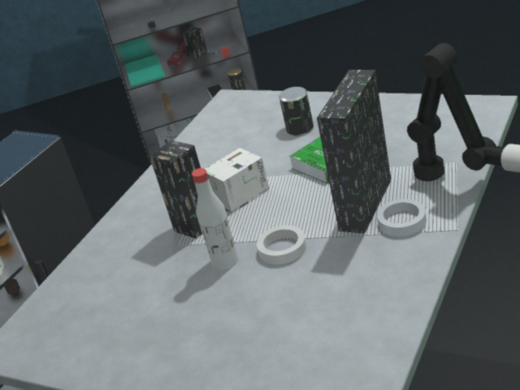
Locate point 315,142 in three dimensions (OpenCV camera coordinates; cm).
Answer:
(13.8, -13.0, 206.3)

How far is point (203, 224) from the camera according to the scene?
5.629 ft

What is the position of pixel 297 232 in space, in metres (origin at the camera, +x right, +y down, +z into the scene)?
(0.081, 0.081, 1.786)

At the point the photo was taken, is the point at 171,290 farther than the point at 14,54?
No

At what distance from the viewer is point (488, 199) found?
10.870 ft

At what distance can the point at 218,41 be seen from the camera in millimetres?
4049

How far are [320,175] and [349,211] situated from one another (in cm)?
23.7

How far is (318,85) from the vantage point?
4458mm

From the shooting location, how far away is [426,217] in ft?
5.828

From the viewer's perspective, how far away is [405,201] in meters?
1.800

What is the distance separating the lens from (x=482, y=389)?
2531 millimetres

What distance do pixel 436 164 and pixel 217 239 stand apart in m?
0.532

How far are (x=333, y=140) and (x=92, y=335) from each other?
627 mm

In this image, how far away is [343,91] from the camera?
1.715 metres

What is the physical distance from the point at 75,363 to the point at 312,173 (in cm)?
72.1

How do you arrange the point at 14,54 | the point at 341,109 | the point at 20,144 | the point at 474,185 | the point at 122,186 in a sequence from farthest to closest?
the point at 14,54
the point at 122,186
the point at 20,144
the point at 474,185
the point at 341,109

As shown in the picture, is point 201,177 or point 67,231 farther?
point 67,231

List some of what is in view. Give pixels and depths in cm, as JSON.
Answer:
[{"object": "bottle", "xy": [214, 223], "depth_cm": 170.9}]
